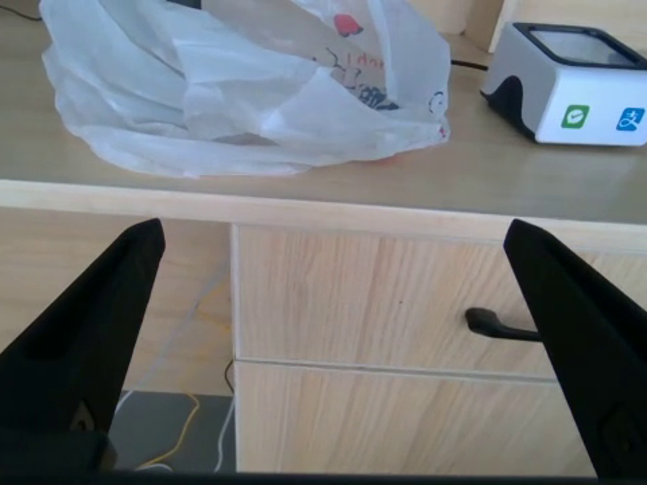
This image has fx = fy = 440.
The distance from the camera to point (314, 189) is 26.2cm.
